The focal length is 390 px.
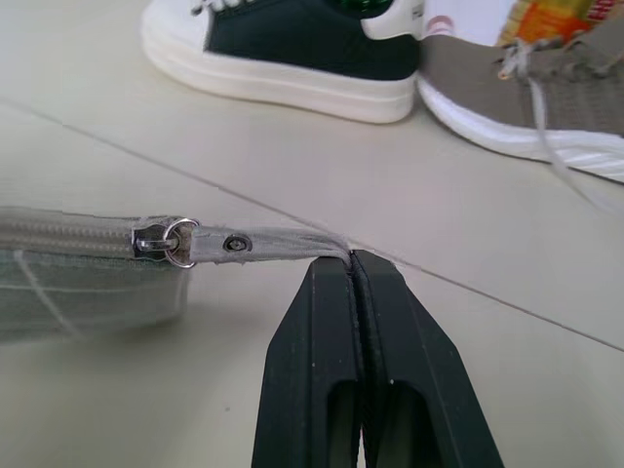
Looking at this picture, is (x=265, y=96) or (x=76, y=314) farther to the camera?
(x=265, y=96)

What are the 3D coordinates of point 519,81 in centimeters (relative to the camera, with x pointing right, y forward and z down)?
(17.3, 31.1, -12.5)

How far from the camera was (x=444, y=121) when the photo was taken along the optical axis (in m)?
0.337

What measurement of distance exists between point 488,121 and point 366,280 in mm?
301

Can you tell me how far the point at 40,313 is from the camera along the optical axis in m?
0.111

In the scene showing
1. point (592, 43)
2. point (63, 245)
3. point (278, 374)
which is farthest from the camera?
point (592, 43)

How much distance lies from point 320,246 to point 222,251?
0.075 feet

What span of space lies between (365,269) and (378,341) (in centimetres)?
2.0

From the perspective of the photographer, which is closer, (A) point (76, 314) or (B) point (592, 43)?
(A) point (76, 314)

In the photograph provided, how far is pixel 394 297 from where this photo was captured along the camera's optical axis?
0.073 meters

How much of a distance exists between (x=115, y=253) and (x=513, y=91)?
331 mm

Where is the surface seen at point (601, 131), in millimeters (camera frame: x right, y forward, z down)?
(238, 308, -84)

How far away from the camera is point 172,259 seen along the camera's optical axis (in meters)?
0.093

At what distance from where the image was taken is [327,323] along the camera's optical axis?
2.61 inches

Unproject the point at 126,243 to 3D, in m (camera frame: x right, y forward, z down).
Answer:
(-0.043, 0.092, 0.002)

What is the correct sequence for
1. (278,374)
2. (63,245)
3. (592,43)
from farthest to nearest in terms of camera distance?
1. (592,43)
2. (63,245)
3. (278,374)

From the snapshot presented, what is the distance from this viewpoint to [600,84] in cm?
29.5

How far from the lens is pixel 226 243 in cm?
9.1

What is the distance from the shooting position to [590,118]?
1.003ft

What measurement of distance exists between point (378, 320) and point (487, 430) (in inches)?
0.88

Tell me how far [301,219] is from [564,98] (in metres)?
0.235

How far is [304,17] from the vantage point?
293mm

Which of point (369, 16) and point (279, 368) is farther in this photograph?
point (369, 16)
